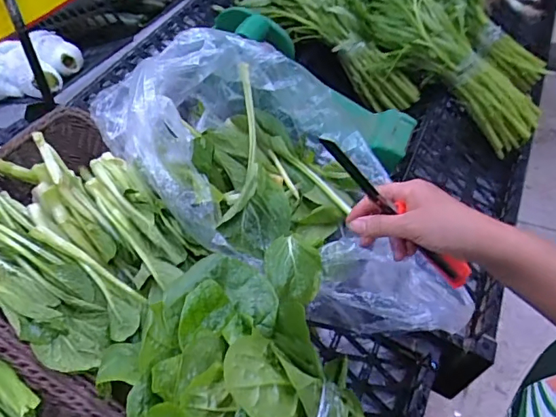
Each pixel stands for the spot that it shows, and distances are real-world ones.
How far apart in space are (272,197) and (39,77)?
48.6 centimetres

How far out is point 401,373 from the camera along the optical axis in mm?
661

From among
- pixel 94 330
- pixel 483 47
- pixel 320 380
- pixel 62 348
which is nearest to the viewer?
pixel 320 380

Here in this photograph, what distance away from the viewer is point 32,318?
510 millimetres

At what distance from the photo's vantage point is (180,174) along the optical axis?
0.58 m

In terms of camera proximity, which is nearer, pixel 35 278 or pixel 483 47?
pixel 35 278

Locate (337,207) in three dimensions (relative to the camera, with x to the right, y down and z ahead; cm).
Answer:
(7.7, -0.1, 64.3)

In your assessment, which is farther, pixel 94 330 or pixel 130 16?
pixel 130 16

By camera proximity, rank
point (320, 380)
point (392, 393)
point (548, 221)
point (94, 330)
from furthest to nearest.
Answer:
point (548, 221)
point (392, 393)
point (94, 330)
point (320, 380)

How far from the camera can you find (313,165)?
685 mm

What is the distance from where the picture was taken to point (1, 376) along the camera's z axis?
1.545ft

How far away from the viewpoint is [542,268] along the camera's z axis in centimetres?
44.5

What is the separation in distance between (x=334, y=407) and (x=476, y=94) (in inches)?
24.06

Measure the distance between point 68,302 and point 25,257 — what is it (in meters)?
0.07

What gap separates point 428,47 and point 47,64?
2.351 ft

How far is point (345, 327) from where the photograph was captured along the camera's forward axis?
59.6cm

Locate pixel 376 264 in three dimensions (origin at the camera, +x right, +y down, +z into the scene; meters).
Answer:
(0.121, 0.069, 0.610)

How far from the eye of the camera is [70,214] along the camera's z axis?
0.57 meters

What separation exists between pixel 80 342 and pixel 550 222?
6.967 feet

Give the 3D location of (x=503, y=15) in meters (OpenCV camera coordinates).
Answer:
(0.514, -0.442, 1.151)

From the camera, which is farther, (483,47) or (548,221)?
(548,221)

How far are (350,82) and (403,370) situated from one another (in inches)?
20.38

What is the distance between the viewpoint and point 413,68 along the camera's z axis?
87.3 centimetres
